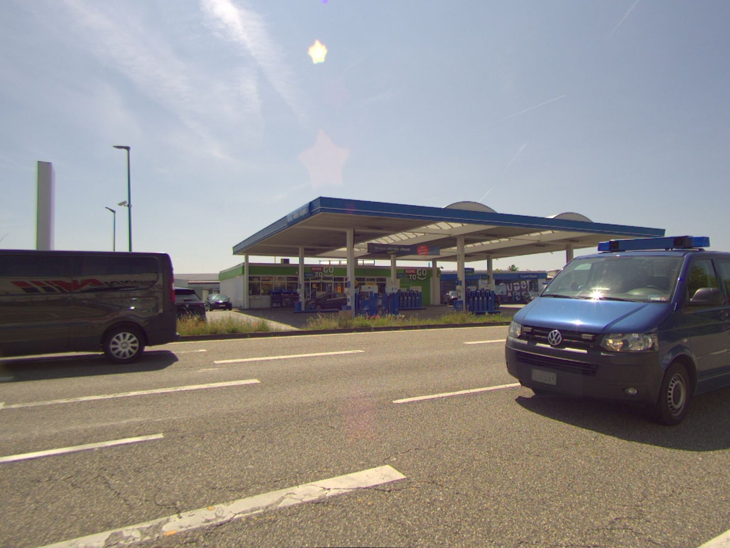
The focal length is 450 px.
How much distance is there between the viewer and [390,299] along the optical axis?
27.3m

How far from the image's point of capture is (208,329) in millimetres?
8632

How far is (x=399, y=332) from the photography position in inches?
452

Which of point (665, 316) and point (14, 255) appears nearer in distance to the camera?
point (665, 316)

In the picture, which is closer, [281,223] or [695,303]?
[695,303]

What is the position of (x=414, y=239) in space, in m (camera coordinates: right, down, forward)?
(3.12, -2.14, 28.87)

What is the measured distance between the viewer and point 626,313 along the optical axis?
212 inches

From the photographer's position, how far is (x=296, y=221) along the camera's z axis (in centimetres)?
2664

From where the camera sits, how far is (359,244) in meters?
41.4

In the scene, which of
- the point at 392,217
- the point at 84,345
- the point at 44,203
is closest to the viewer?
the point at 84,345

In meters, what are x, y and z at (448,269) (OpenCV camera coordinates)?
(10.31, -0.56, 56.03)

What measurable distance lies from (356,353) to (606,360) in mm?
4082

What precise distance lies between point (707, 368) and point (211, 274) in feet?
25.8

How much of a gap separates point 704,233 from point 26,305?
1026 cm

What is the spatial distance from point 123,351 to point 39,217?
5344mm

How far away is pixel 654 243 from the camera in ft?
22.6

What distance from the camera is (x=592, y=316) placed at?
5.64 meters

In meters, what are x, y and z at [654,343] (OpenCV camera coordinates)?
(3.27, 0.76, 5.12)

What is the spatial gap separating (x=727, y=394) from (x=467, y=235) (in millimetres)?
28409

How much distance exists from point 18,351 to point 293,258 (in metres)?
33.2

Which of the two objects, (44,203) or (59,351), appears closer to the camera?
(59,351)

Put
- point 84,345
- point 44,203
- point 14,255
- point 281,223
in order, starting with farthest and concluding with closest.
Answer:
point 281,223, point 44,203, point 84,345, point 14,255

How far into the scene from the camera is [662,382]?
516cm
